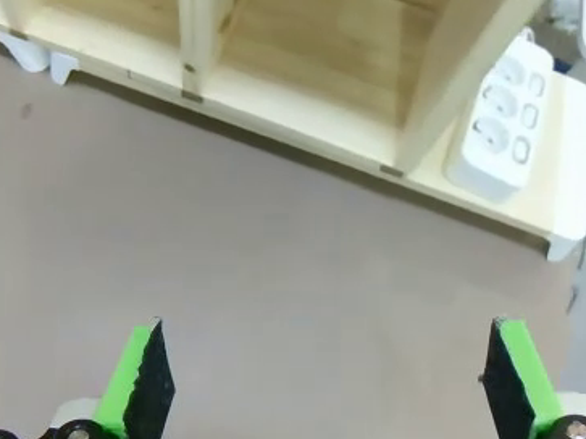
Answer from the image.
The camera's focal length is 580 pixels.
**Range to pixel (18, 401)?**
17.9 in

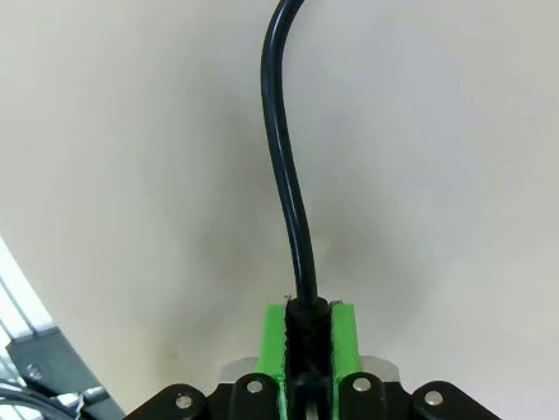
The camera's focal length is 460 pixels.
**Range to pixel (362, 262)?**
7.9 in

